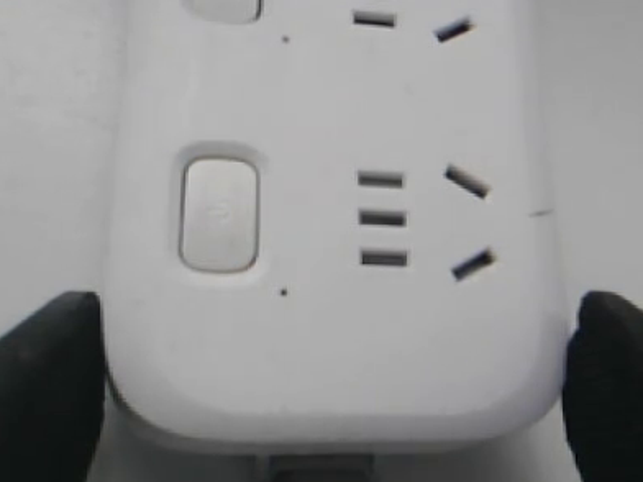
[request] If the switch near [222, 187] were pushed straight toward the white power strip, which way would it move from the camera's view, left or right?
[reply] Right.
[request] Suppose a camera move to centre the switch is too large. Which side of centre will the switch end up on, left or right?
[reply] Right.
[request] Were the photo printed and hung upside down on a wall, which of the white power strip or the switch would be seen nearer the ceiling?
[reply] The white power strip.
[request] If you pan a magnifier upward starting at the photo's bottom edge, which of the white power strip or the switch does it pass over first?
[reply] The white power strip.
